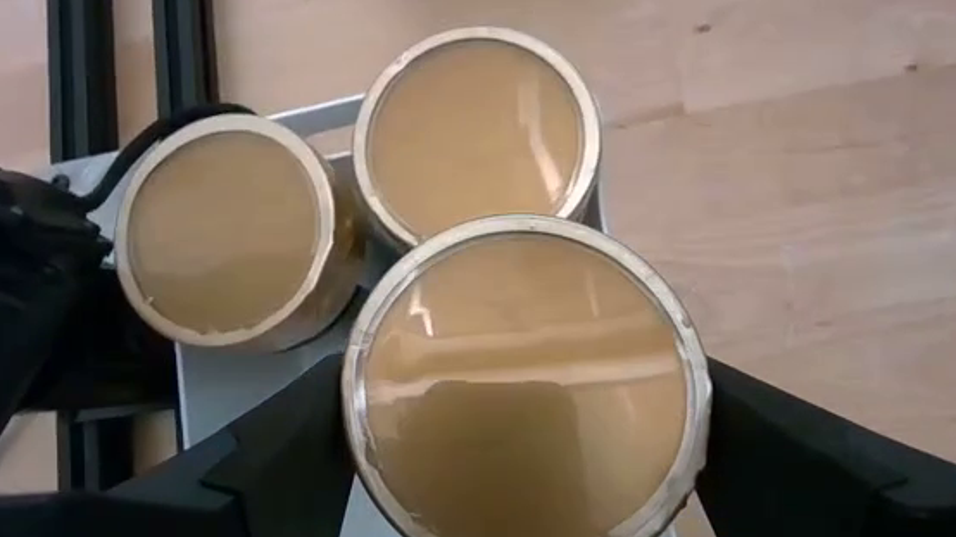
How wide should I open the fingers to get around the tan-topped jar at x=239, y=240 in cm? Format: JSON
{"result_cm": 6.1}
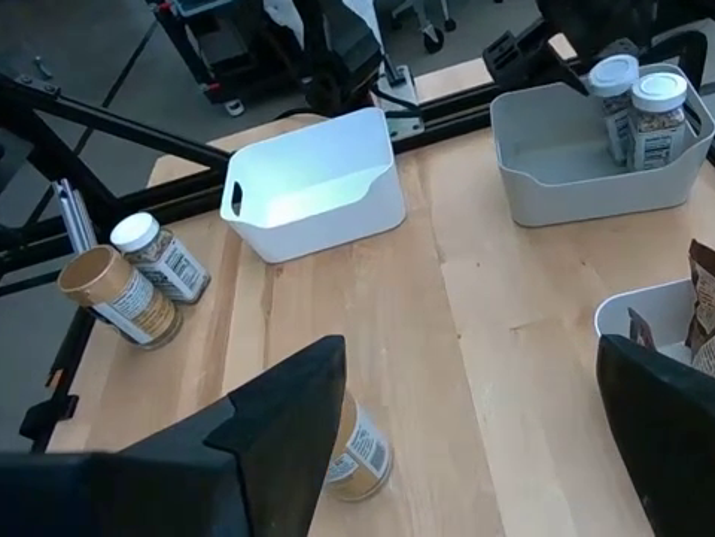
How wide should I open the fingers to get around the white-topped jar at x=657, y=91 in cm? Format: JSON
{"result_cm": 4.7}
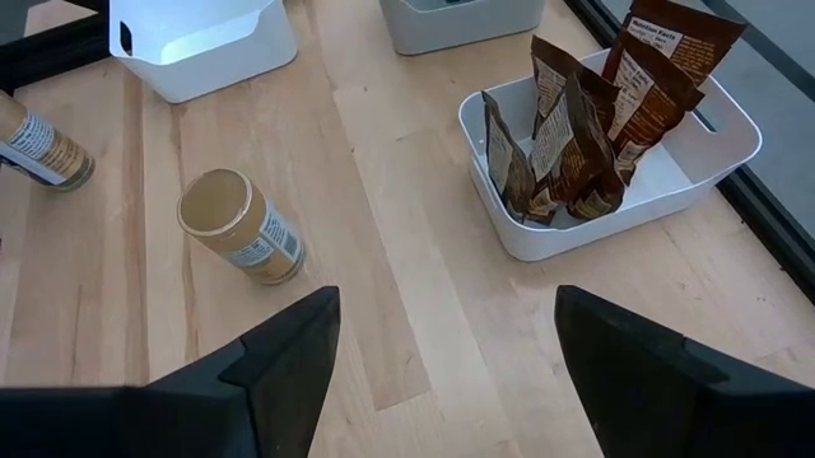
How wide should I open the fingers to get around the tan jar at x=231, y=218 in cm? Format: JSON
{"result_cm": 5.4}
